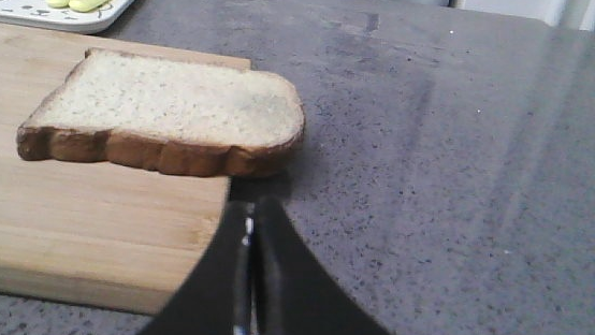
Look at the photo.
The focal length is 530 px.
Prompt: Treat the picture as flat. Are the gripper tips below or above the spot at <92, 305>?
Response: Above.

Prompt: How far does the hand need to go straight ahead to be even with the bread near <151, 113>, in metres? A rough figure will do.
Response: 0.16 metres.

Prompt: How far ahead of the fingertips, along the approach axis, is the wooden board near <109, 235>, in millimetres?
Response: 82 millimetres.

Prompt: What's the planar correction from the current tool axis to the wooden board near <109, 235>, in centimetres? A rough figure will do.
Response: Left 6 centimetres and down 6 centimetres.

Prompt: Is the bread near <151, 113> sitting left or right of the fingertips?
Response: Left.

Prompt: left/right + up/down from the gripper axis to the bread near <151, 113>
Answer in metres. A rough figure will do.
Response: Left 0.05 metres and down 0.04 metres.

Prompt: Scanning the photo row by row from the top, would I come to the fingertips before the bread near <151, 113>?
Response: No.

